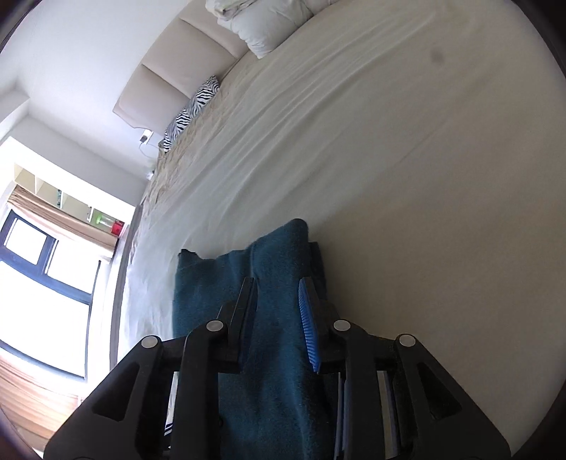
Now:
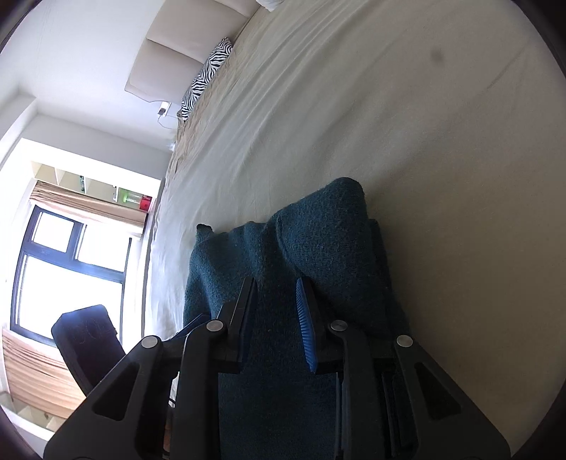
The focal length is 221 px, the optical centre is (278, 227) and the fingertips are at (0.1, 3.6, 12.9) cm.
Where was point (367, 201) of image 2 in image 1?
[311, 238]
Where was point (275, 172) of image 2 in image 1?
[258, 213]
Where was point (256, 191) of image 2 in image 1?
[243, 227]
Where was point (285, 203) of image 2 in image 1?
[258, 237]
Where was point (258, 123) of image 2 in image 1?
[245, 173]
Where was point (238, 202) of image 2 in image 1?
[226, 235]
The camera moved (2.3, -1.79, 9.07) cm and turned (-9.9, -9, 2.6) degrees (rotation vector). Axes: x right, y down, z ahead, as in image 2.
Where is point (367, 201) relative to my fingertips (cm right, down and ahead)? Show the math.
In image 1: (311, 238)
Lens distortion: too large to triangulate
Depth ≈ 13.6 cm
Right of the camera ≈ 5.8 cm
Down from the camera ≈ -1.7 cm
Offset = (right, down, depth) − fingertips = (5.8, -1.7, 13.6) − (0.1, 3.6, 12.9) = (5.7, -5.3, 0.7) cm
Would the fingertips close on that exact spot? no
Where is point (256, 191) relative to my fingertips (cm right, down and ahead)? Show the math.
In image 1: (243, 227)
Lens distortion: small
Corrected for the turn = (243, 227) rotated by (9.9, 9, -2.6) degrees = (277, 189)
Disparity in x = 277 − 256 = 21 px
Pixels from centre = 277 − 278 = -1 px
Depth = (focal length × move right − pixels from centre × move ahead) ÷ disparity = (221 × 2.3 − (-1) × 9.07) ÷ 21 = (508.3 − (-9.07)) ÷ 21 = 517.37 ÷ 21 = 24.6 cm
Right of the camera = (x − centre x) × depth ÷ focal length = (256 − 278) × 24.6 ÷ 221 = -2.4 cm
Down from the camera = (y − centre y) × depth ÷ focal length = (191 − 227) × 24.6 ÷ 221 = -4.0 cm
Offset = (right, down, depth) − fingertips = (-2.4, -4.0, 24.6) − (0.1, 3.6, 12.9) = (-2.5, -7.6, 11.7) cm
Would the fingertips close on that exact spot? no
